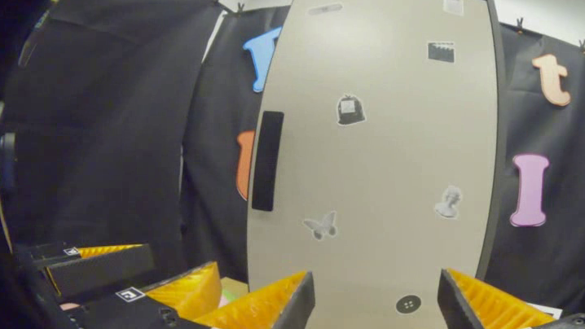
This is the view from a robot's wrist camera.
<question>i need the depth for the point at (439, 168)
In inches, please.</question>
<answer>11 in</answer>
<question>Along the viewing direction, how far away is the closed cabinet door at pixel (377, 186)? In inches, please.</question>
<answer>12 in</answer>
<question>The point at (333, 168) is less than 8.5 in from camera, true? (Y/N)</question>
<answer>N</answer>
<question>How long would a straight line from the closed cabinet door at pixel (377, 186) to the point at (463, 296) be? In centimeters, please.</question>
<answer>21 cm</answer>
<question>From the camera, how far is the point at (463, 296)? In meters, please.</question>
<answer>0.09 m</answer>
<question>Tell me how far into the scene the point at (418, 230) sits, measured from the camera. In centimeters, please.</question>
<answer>28 cm</answer>
